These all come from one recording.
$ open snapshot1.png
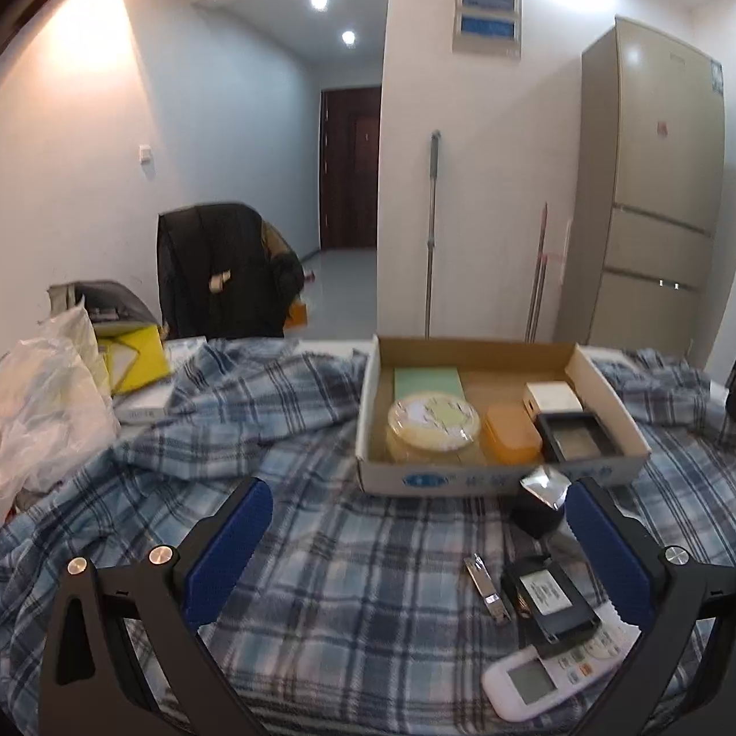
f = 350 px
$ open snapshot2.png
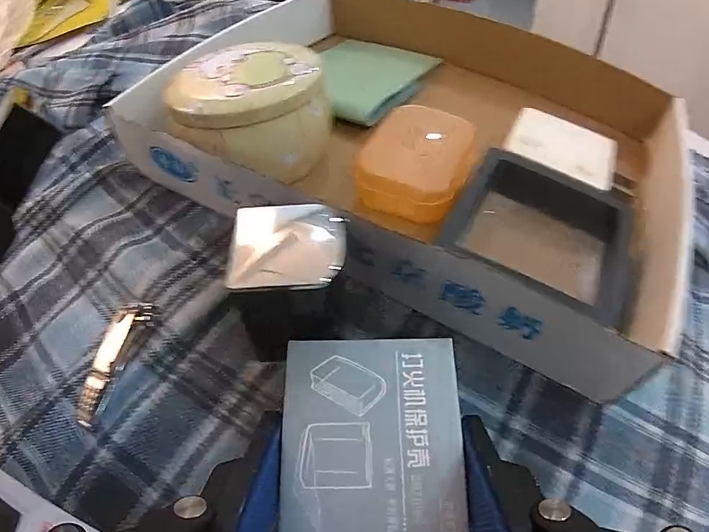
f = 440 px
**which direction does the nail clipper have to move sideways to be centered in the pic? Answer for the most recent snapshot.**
Right

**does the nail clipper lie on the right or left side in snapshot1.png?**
Right

